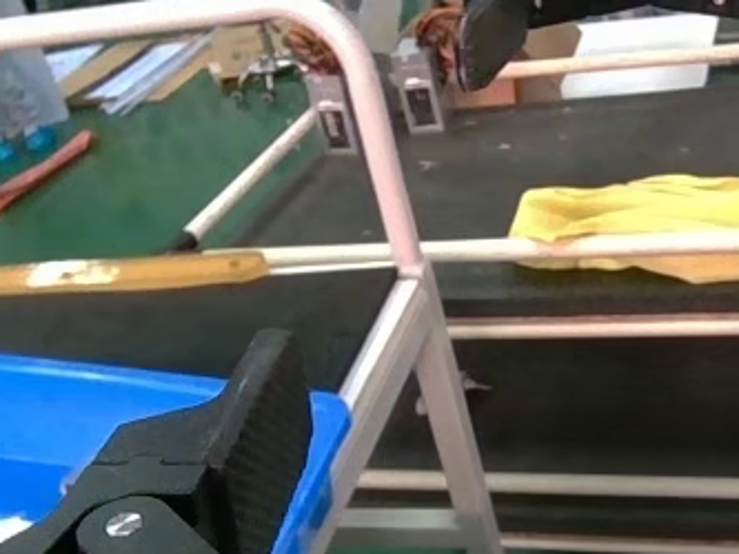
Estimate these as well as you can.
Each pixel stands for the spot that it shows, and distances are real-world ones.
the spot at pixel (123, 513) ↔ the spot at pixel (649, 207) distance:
1.18 m
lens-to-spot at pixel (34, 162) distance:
4.91 m
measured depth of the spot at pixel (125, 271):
0.93 m
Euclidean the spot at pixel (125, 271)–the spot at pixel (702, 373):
1.04 m
